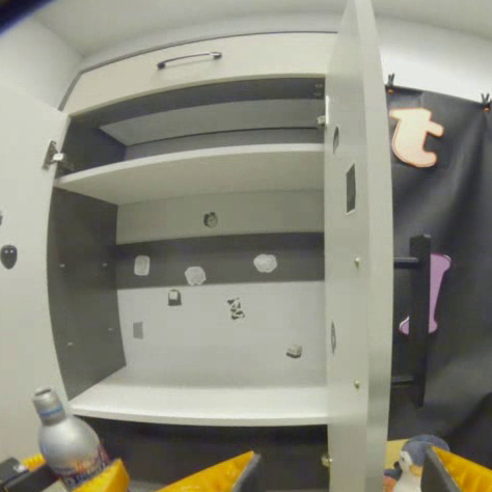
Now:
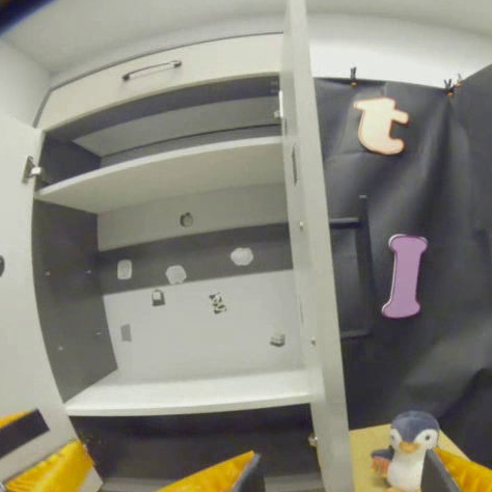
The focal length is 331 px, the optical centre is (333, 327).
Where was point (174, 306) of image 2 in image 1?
[191, 308]
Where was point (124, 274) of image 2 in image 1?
[141, 270]
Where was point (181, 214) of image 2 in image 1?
[205, 213]
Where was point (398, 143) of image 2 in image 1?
[430, 157]
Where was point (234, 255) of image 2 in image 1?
[257, 261]
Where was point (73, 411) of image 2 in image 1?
[77, 411]
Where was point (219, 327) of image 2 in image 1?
[235, 333]
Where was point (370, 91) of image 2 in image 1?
[406, 100]
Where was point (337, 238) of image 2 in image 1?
hidden
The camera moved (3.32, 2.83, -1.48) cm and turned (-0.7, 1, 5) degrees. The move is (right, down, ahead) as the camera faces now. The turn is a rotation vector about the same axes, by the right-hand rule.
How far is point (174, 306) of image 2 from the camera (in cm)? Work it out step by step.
Same point in image 1: (191, 308)
Lens distortion: too large to triangulate
Depth by eye ~ 69.6 cm
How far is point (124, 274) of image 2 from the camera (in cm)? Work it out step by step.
Same point in image 1: (141, 270)
Lens distortion: too large to triangulate
Depth by eye ~ 65.6 cm
